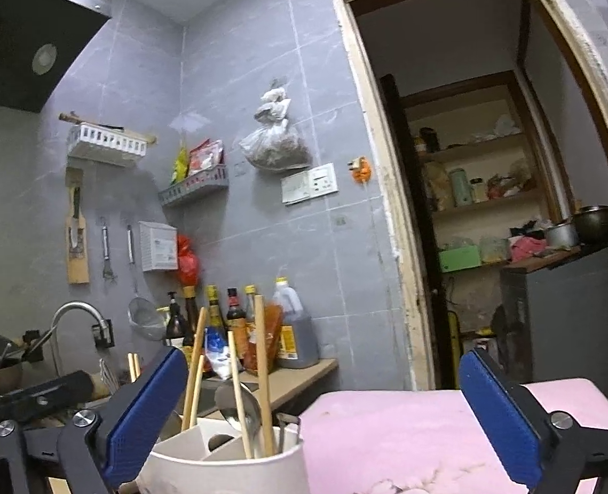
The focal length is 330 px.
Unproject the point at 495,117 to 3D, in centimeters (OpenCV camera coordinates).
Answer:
(128.0, -88.8, 182.6)

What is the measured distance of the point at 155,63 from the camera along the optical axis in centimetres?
114.4

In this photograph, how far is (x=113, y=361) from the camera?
81.1 centimetres

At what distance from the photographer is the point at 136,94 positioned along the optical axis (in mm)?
1055

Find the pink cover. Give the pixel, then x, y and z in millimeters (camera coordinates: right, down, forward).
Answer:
(429, 431), at (161, 239, 355)

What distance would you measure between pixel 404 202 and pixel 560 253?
0.715m

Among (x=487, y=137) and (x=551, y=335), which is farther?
(x=487, y=137)

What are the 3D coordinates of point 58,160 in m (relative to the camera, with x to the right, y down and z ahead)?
(-0.739, -0.262, 0.757)

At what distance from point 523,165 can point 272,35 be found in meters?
1.711

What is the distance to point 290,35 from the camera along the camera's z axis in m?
1.005

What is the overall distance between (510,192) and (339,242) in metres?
1.506

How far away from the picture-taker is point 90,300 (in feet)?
2.620

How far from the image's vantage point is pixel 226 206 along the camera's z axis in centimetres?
109.7

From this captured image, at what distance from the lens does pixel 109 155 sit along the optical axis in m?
0.867

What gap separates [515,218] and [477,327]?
73.7 cm

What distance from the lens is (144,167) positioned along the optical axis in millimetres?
1064

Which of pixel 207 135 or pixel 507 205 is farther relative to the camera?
pixel 507 205

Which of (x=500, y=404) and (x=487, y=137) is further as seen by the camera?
(x=487, y=137)
